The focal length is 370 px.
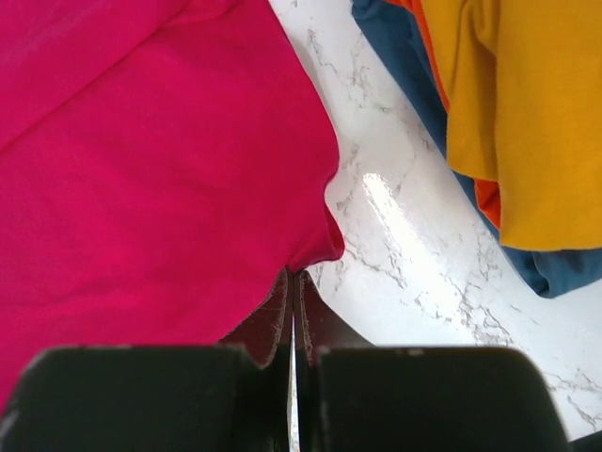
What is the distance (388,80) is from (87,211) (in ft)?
0.666

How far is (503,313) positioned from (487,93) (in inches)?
5.69

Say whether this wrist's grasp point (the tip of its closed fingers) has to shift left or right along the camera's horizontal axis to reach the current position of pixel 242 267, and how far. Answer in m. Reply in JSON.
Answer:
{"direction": "left", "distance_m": 0.034}

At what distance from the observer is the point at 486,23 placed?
0.139m

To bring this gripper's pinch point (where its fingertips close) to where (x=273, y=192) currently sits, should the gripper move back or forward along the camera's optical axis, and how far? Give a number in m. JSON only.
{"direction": "forward", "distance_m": 0.070}

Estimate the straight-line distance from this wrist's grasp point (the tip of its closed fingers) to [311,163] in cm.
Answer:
8.7

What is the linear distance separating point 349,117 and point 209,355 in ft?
0.662

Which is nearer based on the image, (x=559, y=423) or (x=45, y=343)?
(x=559, y=423)

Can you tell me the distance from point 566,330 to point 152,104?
0.290m

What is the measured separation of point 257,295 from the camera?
0.765 feet

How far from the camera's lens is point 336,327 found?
8.8 centimetres

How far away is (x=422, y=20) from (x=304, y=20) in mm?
75

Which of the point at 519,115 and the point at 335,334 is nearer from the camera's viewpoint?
the point at 335,334

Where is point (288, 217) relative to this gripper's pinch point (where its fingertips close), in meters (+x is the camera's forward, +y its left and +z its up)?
(0.069, 0.004, 0.026)

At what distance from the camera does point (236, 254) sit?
229mm

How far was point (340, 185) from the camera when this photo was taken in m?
0.225

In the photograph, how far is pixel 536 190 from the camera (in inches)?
5.56

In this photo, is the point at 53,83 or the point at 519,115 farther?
the point at 53,83

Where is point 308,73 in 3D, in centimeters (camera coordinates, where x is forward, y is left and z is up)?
(21.5, -0.5, 8.9)

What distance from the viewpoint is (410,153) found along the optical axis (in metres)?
0.217

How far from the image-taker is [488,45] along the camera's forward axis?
0.142 metres

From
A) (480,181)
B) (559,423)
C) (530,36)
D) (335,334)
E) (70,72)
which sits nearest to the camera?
(559,423)

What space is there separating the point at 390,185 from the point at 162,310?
0.546 ft

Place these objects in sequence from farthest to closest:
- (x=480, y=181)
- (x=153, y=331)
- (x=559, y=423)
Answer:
1. (x=153, y=331)
2. (x=480, y=181)
3. (x=559, y=423)

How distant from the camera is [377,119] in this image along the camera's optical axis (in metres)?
0.216

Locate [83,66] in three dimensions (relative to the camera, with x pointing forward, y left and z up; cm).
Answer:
(21.3, 12.6, 9.4)

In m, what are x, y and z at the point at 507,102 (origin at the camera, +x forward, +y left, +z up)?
(0.137, -0.079, 0.047)
